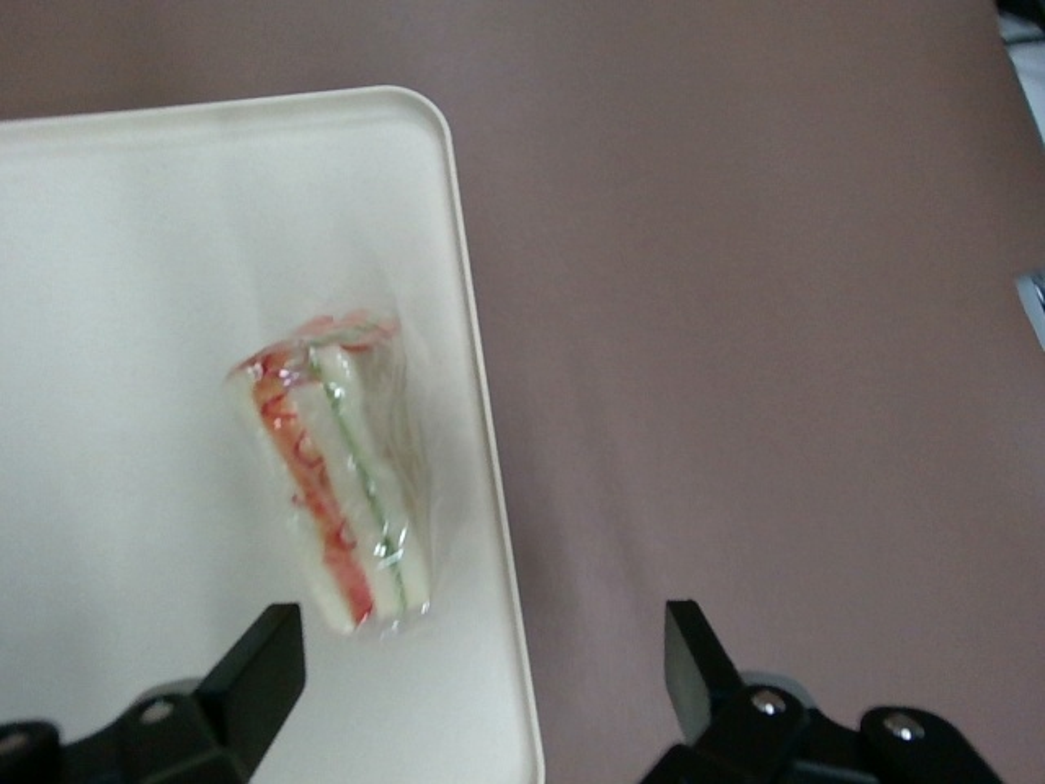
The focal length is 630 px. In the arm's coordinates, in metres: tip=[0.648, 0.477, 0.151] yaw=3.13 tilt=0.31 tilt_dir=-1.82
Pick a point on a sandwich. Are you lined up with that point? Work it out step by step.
Sandwich: at (335, 490)
Going straight down, the gripper lands at: (489, 557)
Gap right in the image ≈ -0.058 m
Gap up in the image ≈ 0.032 m
Image right, in the arm's axes = (cos(yaw), sin(yaw)) = (cos(3.13), sin(3.13)) = (-1.000, 0.012)
Image up, in the arm's axes = (-sin(yaw), cos(yaw)) = (-0.012, -1.000)
Move = gap right * image right + gap up * image up = -0.058 * (-1.000, 0.012) + 0.032 * (-0.012, -1.000) = (0.058, -0.033) m
Goal = tip + move = (0.648, 0.477) + (0.058, -0.033) = (0.706, 0.444) m
Distance to move = sqrt(0.058^2 + (-0.033)^2) = 0.067 m
Lined up (within 0.02 m)? 0.067 >= 0.02, so no
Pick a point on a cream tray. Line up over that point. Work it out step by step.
Cream tray: at (147, 294)
Going straight down, the gripper lands at: (489, 557)
Gap right in the image ≈ -0.174 m
Gap up in the image ≈ 0.134 m
Image right, in the arm's axes = (cos(yaw), sin(yaw)) = (cos(3.13), sin(3.13)) = (-1.000, 0.012)
Image up, in the arm's axes = (-sin(yaw), cos(yaw)) = (-0.012, -1.000)
Move = gap right * image right + gap up * image up = -0.174 * (-1.000, 0.012) + 0.134 * (-0.012, -1.000) = (0.172, -0.136) m
Goal = tip + move = (0.648, 0.477) + (0.172, -0.136) = (0.820, 0.341) m
Distance to move = sqrt(0.172^2 + (-0.136)^2) = 0.219 m
Lined up to begin with (within 0.02 m)? 0.219 >= 0.02, so no
